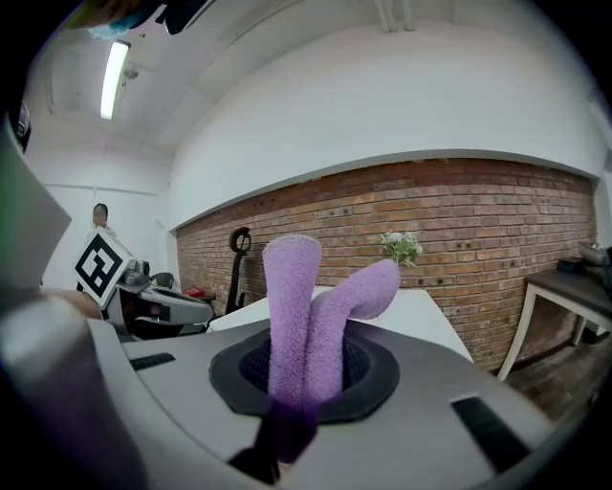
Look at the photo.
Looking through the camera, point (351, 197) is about 80.1 cm away.
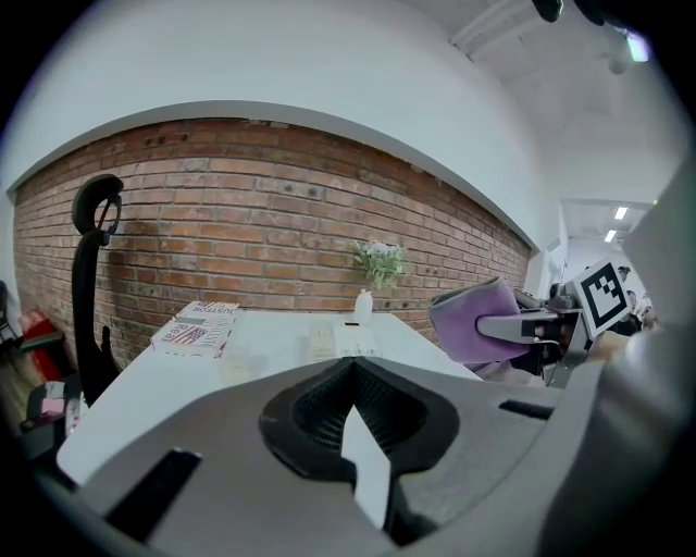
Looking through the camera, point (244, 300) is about 53.3 cm away.
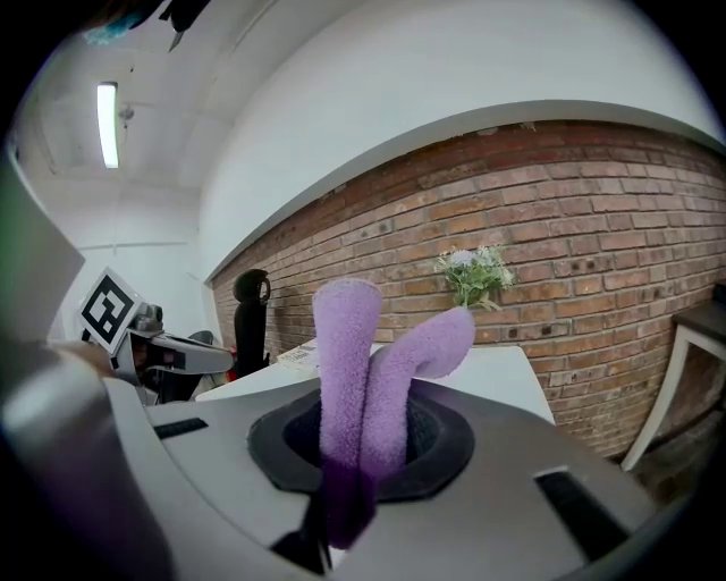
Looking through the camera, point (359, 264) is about 69.6 cm away.
